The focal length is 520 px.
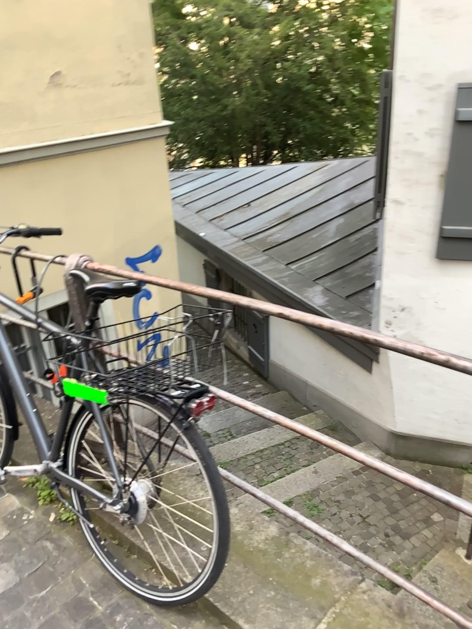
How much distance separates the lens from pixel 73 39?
3.95 metres

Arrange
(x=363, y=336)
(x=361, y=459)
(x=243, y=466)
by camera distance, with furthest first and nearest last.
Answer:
1. (x=243, y=466)
2. (x=361, y=459)
3. (x=363, y=336)

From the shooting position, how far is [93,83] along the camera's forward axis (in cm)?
414

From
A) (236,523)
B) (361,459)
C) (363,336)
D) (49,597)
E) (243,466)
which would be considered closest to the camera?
(363,336)

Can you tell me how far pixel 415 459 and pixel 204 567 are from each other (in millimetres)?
3488

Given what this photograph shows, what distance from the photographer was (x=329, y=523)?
4.01 m

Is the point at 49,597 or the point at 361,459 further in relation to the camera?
the point at 49,597

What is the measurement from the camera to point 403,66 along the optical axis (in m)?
3.45

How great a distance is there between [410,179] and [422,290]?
2.82 feet

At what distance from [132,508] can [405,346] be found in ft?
3.54

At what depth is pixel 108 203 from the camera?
15.0 ft

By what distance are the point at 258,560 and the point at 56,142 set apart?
347cm

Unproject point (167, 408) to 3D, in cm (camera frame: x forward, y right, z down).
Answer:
(153, -20, 28)

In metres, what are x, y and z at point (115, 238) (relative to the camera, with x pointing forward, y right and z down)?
(4.71, -1.10, -0.67)

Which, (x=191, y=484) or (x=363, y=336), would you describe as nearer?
(x=363, y=336)

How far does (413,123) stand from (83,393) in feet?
10.2

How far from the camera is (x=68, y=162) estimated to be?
4180 millimetres

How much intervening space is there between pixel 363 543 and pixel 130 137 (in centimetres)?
376

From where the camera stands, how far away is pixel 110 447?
6.26 feet

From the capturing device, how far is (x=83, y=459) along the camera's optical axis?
214 centimetres

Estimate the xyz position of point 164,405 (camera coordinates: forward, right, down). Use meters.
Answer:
(1.54, -0.21, 0.27)

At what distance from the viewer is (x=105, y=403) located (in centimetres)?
153

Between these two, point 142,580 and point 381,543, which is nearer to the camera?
point 142,580
